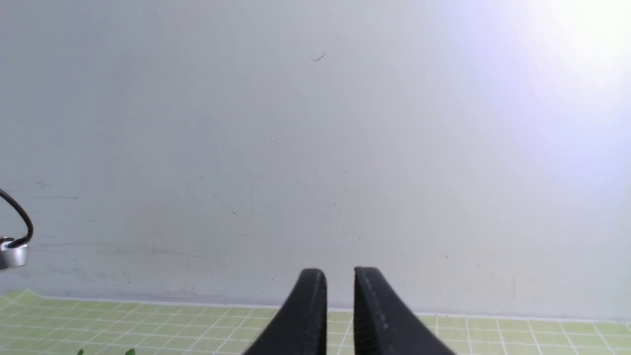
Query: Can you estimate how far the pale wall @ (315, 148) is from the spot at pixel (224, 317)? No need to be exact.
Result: around 351 millimeters
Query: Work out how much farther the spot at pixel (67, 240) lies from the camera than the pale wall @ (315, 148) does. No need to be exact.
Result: around 147 millimeters
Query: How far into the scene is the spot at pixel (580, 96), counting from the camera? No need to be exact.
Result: around 676 millimeters
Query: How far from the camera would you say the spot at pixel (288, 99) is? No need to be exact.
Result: around 774 millimeters
